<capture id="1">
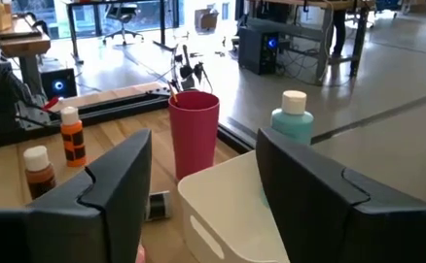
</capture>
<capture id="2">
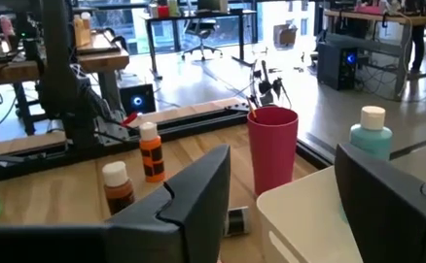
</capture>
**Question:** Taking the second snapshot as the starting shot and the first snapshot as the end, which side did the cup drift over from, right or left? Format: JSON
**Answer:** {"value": "right"}

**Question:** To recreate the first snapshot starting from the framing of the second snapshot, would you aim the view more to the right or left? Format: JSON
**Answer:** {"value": "right"}

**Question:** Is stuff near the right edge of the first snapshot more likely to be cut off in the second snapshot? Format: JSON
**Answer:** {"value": "yes"}

